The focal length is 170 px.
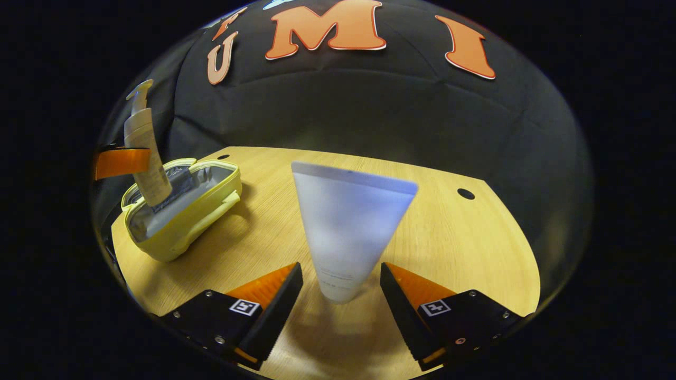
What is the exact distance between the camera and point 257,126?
562 millimetres

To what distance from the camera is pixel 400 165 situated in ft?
1.618

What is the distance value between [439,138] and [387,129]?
15.7 cm

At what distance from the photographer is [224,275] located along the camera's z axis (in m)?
0.165

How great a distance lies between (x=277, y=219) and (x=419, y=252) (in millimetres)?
244

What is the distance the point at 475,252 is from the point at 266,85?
0.762 m

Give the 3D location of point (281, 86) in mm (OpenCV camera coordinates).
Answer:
(-188, -401, 422)

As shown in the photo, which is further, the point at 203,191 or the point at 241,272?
the point at 203,191

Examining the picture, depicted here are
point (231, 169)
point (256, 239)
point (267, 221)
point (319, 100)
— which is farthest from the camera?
point (319, 100)

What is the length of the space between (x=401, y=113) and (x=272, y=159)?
0.431m

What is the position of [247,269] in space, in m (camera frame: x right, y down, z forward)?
(-0.122, 0.114, 0.180)

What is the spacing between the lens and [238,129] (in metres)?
0.593

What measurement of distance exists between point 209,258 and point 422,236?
34.6cm

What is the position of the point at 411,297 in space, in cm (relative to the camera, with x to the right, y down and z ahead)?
(4.7, 7.5, 8.2)

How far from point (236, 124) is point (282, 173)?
1.427ft

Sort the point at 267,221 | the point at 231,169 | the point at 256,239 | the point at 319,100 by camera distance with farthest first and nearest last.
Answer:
the point at 319,100
the point at 231,169
the point at 267,221
the point at 256,239

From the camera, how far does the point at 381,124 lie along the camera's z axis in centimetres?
43.6

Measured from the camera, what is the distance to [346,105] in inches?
16.76

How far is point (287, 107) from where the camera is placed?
0.478 metres

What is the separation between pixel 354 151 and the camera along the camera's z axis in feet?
1.748

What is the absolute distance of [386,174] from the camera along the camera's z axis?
442mm

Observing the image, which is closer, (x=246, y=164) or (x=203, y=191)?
(x=203, y=191)

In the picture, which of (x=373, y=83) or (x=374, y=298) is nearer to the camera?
(x=374, y=298)
